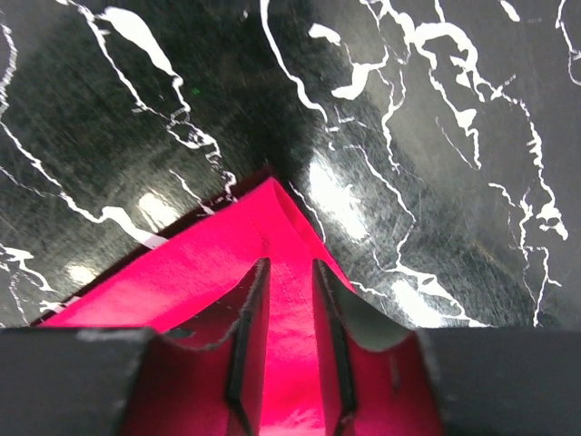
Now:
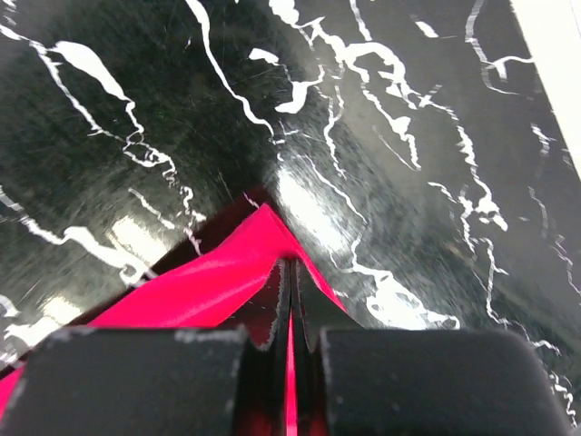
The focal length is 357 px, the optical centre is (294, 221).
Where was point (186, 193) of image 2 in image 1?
[229, 178]
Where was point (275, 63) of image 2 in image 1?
[337, 42]
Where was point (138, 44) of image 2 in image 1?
[191, 13]
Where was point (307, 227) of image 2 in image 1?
[351, 222]
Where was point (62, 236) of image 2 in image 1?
[99, 215]
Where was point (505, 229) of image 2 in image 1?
[564, 238]
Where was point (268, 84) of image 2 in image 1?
[326, 66]
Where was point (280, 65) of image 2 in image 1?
[342, 45]
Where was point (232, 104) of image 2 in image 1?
[286, 86]
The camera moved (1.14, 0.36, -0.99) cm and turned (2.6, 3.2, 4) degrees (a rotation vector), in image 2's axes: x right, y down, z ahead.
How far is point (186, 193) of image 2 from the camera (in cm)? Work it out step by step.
Match in image 1: (229, 178)
Lens distortion: small
Without the rotation = (229, 178) rotated by (-2.6, -3.2, -4) degrees = (206, 199)
Disparity in x = 206 − 186 = 20 px
Pixels from centre = 206 − 294 = -88 px
Depth = (focal length × move right − pixels from centre × move ahead) / disparity = (357 × 1.14 − (-88) × (-0.99)) / 20 = (406.98 − 87.12) / 20 = 319.86 / 20 = 16.0 cm
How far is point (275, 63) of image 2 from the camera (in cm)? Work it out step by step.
Match in image 1: (337, 42)
Lens distortion: small
Without the rotation = (337, 42) rotated by (-2.6, -3.2, -4) degrees = (305, 61)
Disparity in x = 305 − 275 = 30 px
Pixels from centre = 305 − 294 = 11 px
Depth = (focal length × move right − pixels from centre × move ahead) / disparity = (357 × 1.14 − 11 × (-0.99)) / 30 = (406.98 − (-10.89)) / 30 = 417.87 / 30 = 13.9 cm
